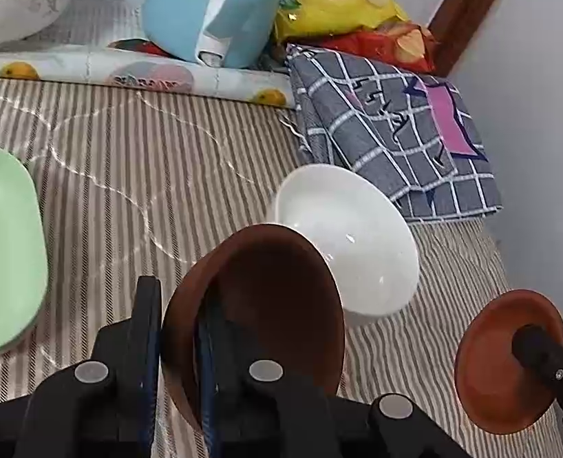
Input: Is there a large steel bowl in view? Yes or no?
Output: No
